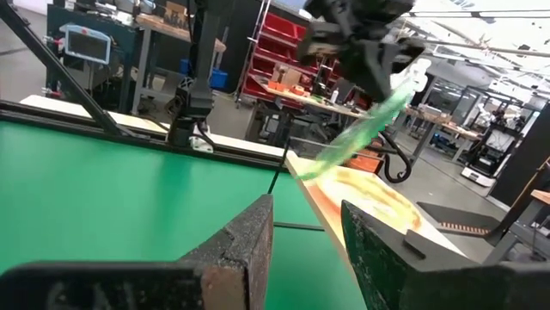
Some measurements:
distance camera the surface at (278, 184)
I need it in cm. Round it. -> I'd estimate 68 cm.
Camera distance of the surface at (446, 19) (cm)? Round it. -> Estimated at 455 cm.
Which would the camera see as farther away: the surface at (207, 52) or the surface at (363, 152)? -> That's the surface at (363, 152).
